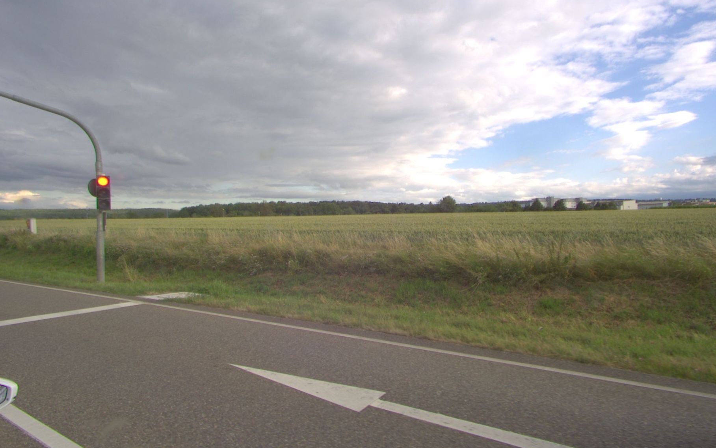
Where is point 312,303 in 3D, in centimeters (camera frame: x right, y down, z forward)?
(-113, 190, 961)

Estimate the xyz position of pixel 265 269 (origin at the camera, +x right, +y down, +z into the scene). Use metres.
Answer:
(-3.18, 1.51, 13.22)

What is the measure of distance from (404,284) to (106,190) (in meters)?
10.3

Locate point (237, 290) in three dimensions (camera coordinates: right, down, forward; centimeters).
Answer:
(-344, 184, 1104)

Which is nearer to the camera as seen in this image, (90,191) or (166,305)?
(166,305)

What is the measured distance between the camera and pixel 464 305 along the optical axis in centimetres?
872

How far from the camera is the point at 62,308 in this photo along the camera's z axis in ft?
26.3

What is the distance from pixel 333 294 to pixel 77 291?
691 cm

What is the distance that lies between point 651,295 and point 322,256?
27.8 feet

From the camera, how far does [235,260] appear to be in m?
14.3

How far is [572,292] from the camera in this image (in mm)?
8324

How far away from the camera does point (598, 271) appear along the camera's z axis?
8495 millimetres

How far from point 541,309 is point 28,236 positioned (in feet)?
106

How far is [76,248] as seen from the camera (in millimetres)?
21278

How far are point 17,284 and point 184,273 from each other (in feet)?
15.6

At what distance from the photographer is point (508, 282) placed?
9.14 m

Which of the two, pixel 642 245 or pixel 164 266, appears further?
pixel 164 266

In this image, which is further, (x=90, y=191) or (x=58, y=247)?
(x=58, y=247)

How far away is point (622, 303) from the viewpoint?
7.65m

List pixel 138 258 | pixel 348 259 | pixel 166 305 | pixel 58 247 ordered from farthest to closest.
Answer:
pixel 58 247 > pixel 138 258 > pixel 348 259 > pixel 166 305

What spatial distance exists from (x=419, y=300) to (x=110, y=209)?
35.3 feet

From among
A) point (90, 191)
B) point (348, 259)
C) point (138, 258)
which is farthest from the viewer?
point (138, 258)

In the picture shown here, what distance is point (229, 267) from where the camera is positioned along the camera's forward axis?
46.4 feet
